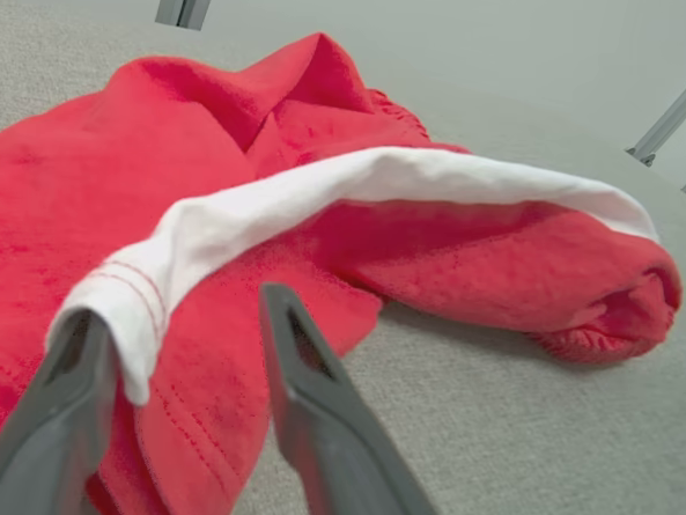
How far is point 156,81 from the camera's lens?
205mm

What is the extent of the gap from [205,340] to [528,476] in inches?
5.30

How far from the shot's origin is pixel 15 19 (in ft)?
0.916

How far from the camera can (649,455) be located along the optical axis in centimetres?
26.4

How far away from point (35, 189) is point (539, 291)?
0.177 metres

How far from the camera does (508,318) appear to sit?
0.758 ft

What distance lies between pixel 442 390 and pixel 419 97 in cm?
32.1

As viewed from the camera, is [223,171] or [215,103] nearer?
[223,171]

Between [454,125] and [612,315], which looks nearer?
[612,315]

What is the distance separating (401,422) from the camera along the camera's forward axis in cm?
19.9

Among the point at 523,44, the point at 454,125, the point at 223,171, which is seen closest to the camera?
the point at 223,171

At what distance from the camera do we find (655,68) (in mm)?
1139

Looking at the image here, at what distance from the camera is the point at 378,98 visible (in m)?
0.276

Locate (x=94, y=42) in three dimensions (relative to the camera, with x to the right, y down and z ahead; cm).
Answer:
(-13.8, -12.2, 29.5)

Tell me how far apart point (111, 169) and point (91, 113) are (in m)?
0.041

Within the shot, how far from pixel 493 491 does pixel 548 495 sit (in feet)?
0.083

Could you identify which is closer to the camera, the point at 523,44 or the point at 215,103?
the point at 215,103

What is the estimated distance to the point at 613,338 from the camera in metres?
0.254

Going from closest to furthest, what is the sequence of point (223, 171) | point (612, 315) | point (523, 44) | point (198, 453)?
point (198, 453) < point (223, 171) < point (612, 315) < point (523, 44)

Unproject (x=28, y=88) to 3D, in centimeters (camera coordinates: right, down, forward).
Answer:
(-13.8, -7.6, 22.8)

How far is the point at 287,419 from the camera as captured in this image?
0.085m

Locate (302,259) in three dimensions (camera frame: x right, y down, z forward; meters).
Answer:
(-0.014, 0.001, 0.200)

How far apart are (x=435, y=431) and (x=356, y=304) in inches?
1.98
